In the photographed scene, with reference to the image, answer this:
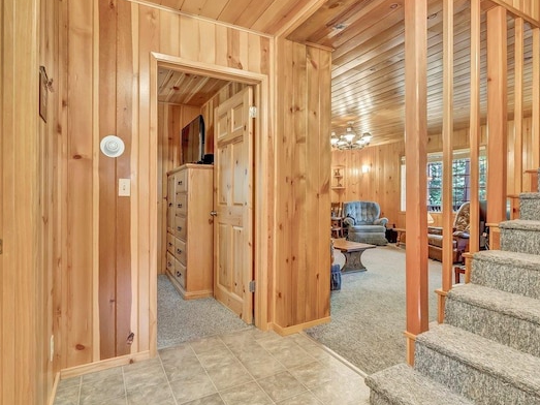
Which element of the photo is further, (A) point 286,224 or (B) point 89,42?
(A) point 286,224

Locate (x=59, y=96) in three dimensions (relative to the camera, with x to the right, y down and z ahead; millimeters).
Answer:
(-1252, -630, 1853)

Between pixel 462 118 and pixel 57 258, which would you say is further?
pixel 462 118

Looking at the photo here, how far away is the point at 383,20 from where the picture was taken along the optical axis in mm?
2391

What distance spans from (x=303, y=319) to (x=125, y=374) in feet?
4.35

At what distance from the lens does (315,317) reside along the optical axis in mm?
2647

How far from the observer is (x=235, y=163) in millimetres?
2939

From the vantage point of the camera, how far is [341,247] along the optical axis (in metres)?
4.33

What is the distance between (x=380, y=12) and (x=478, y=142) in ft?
3.73

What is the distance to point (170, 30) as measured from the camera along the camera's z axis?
217cm

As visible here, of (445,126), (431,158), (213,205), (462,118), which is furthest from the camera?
(431,158)

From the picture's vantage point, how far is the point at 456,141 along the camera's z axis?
21.3 feet

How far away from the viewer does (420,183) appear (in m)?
1.69

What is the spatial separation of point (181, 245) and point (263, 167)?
1695 mm

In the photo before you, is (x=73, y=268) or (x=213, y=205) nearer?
(x=73, y=268)

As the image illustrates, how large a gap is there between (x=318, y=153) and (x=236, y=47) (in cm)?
104

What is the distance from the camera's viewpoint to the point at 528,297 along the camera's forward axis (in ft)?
5.47

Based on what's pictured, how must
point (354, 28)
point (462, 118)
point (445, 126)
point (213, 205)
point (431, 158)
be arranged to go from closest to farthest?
point (445, 126) → point (354, 28) → point (213, 205) → point (462, 118) → point (431, 158)

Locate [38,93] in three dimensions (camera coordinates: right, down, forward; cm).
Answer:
(-94, -44, 127)

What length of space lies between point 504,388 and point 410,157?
3.60ft

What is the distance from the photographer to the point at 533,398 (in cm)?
120

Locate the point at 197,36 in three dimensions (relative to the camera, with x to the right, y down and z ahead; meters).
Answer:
(-0.52, -1.20, 2.26)

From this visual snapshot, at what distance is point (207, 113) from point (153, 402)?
343cm
